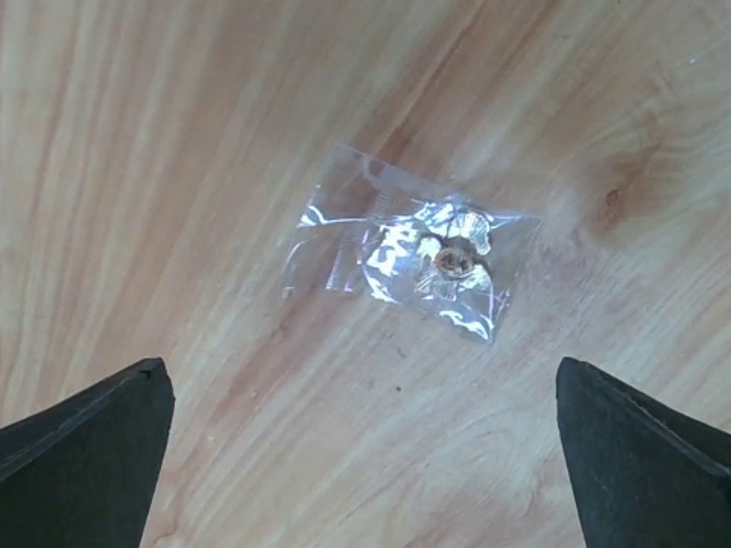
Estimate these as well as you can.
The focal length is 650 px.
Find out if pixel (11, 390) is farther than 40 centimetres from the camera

No

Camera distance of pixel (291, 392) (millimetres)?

I'd estimate 236 millimetres.

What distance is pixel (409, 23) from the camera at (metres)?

It's about 0.162 metres away.

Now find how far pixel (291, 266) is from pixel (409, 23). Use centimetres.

8.3 centimetres

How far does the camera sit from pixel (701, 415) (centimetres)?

The depth is 18.7 centimetres.

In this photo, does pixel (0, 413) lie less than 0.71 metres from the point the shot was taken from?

Yes

